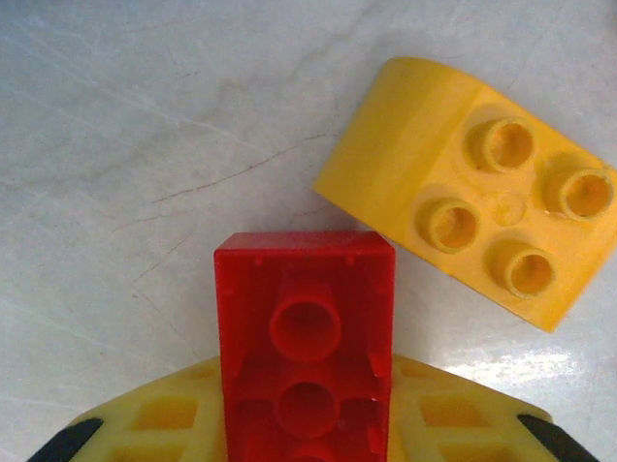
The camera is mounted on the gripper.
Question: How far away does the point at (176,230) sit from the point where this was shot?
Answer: 0.089 m

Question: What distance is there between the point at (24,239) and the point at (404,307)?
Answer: 0.092 m

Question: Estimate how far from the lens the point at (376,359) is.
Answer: 0.069 m

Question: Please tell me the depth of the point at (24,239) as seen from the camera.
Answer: 0.089 m

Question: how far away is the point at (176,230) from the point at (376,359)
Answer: 0.053 m

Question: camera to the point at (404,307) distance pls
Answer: 0.092 m

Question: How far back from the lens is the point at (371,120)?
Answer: 0.076 m

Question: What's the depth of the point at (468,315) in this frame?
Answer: 0.093 m

